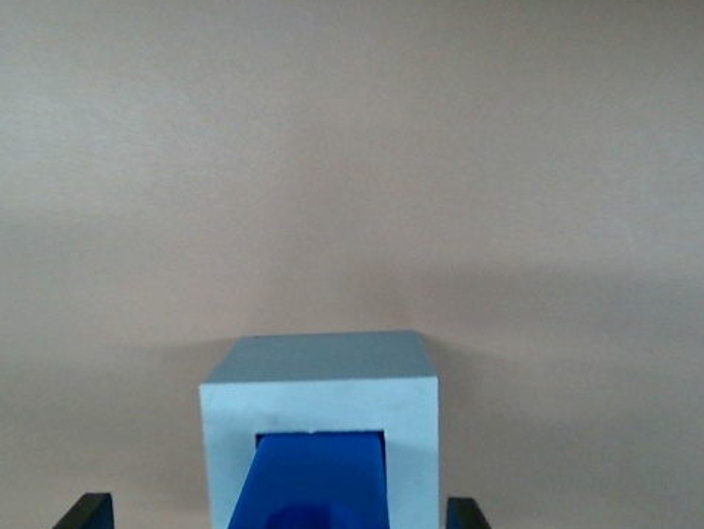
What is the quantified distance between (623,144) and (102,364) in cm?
28.6

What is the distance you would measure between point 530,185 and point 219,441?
7.42 inches

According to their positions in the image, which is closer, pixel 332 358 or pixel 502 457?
pixel 332 358

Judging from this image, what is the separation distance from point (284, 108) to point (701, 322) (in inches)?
9.25

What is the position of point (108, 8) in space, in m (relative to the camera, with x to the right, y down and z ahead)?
(-0.118, -0.123, 0.275)

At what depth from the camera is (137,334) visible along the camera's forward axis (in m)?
0.292

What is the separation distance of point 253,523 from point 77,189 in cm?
20.1

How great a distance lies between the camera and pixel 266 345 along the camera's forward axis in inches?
10.75

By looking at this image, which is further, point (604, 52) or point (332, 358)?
point (604, 52)

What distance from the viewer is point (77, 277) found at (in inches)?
11.36

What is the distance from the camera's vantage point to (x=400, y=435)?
0.215 m

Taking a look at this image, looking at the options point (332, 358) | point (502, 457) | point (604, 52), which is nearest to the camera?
point (332, 358)

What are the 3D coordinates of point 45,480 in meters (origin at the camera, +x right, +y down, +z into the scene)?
(-0.171, 0.120, 0.300)

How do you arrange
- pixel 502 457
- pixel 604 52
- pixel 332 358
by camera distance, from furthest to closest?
pixel 502 457, pixel 604 52, pixel 332 358

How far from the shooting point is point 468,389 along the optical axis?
295 millimetres

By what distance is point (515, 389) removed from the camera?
0.295 m

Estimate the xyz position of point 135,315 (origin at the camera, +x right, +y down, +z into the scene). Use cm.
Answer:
(-11.3, 2.7, 29.1)

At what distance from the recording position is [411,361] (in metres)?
0.238

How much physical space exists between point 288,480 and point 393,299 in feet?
0.415

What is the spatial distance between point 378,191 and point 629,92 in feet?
0.418

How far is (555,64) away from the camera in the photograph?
279mm

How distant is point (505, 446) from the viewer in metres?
0.298

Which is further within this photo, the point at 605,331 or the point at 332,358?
the point at 605,331
